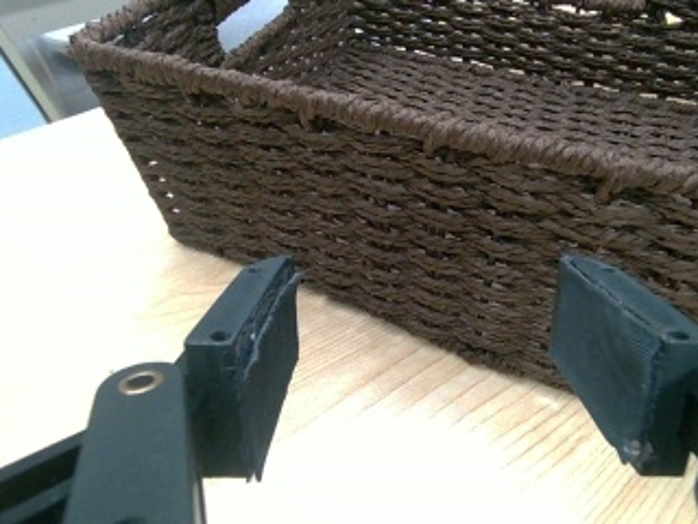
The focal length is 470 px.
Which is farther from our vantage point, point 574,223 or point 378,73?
point 378,73

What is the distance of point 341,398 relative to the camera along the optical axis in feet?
0.715

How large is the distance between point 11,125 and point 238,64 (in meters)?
1.276

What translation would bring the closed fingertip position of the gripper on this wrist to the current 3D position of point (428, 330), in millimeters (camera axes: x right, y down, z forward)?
(22, 27, 115)

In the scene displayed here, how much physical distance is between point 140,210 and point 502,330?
0.241 metres

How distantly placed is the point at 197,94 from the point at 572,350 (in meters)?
0.186

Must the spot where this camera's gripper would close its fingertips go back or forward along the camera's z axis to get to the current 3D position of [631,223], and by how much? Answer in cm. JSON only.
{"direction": "forward", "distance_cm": 4.2}

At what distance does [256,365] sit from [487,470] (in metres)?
0.152

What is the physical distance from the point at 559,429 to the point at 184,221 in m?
0.221

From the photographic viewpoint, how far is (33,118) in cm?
129.4

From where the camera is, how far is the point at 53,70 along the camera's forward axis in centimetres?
169.7

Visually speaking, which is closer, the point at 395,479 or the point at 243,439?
the point at 243,439

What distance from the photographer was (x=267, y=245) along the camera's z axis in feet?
0.823

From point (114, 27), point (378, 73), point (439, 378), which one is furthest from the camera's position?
point (378, 73)

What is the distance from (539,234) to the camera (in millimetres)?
170

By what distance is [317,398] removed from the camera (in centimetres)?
21.9

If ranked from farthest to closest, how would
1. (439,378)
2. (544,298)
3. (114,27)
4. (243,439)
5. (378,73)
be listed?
(378,73)
(114,27)
(439,378)
(544,298)
(243,439)

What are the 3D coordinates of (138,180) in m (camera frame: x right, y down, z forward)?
(-0.146, -0.057, 0.336)

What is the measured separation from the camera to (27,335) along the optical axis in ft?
0.848

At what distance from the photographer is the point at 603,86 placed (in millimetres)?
346

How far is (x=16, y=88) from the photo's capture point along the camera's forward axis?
1.232 metres

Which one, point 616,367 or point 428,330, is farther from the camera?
point 428,330

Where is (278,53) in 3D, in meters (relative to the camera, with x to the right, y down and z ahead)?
(-0.051, -0.152, 0.348)

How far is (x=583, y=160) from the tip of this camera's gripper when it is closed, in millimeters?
78

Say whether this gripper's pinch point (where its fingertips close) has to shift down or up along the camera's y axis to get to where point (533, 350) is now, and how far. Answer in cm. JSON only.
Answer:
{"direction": "down", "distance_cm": 3.2}

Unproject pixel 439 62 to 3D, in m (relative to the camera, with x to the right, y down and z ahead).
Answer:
(0.076, -0.167, 0.389)
